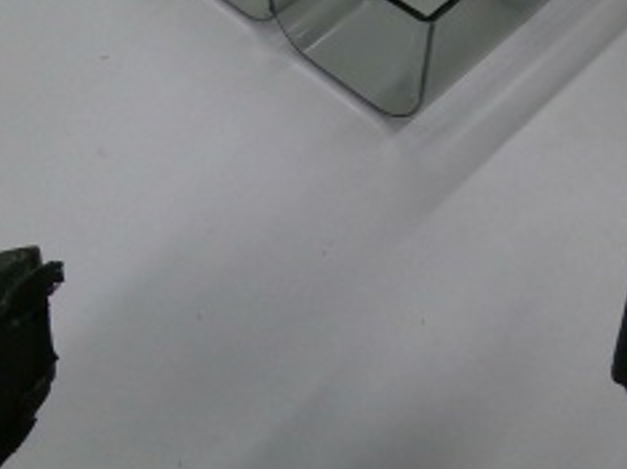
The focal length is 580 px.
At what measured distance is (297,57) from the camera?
19.5 centimetres

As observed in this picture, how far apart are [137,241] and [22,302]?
0.093 metres

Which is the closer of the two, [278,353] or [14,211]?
[278,353]

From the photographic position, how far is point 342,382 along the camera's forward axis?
14.5 cm

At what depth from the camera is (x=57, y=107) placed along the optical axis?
19.3cm

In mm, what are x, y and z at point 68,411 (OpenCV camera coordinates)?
(-64, 46, 146)

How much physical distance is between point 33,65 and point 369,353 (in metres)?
0.155

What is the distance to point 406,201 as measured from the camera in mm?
167

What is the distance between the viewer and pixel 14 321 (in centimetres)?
7.4

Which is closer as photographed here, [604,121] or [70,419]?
[70,419]

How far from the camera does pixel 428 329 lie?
0.150 metres

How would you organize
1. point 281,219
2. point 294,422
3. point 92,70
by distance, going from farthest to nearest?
point 92,70
point 281,219
point 294,422

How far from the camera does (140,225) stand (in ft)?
0.557

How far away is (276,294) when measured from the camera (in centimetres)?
15.7

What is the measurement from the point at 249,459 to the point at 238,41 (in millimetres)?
136

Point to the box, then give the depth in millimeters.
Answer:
(377, 22), 152 millimeters

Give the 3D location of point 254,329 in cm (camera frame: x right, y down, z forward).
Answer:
(-1.6, 2.5, 15.3)
